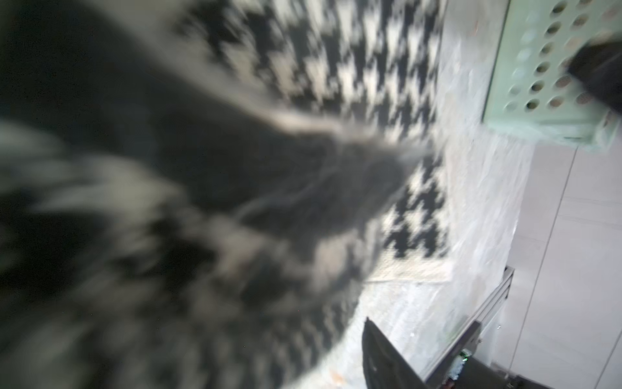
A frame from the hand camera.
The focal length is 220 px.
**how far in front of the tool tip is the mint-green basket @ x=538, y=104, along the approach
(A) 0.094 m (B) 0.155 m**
(B) 0.155 m

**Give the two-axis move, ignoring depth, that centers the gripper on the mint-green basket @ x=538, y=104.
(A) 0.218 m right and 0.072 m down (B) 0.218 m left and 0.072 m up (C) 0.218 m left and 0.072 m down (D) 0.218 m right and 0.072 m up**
(D) 0.218 m right and 0.072 m up

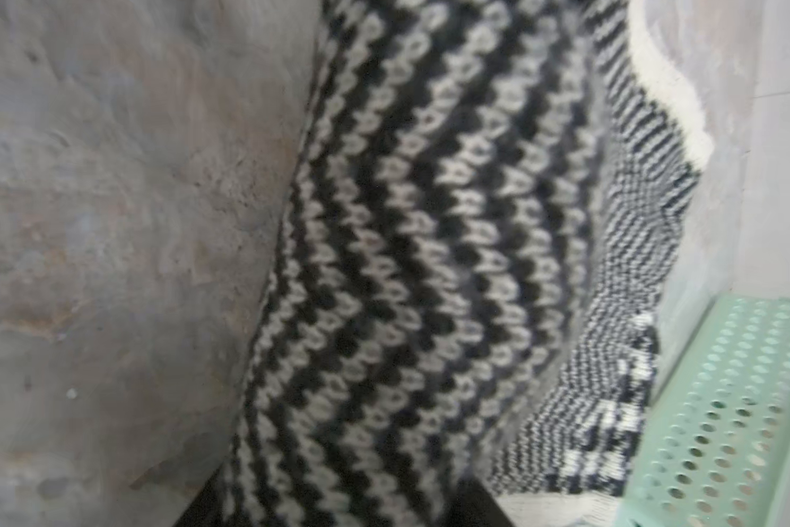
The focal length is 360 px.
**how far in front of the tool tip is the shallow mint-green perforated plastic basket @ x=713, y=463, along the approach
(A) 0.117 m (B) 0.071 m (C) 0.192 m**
(A) 0.117 m

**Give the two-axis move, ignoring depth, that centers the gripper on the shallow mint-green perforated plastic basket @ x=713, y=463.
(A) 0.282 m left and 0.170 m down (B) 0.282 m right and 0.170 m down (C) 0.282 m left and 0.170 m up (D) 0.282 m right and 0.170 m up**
(B) 0.282 m right and 0.170 m down

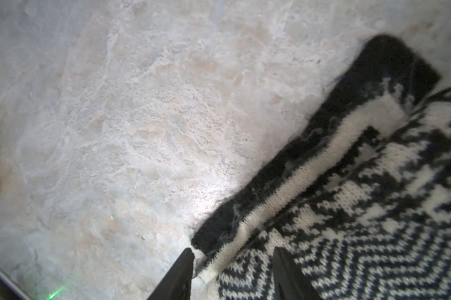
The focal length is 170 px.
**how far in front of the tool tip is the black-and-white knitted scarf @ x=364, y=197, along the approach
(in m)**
0.018 m

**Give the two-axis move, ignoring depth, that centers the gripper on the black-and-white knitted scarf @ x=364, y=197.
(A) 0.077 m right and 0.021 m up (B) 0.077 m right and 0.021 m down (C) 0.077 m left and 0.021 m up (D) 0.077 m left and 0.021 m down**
(A) 0.077 m right and 0.021 m up

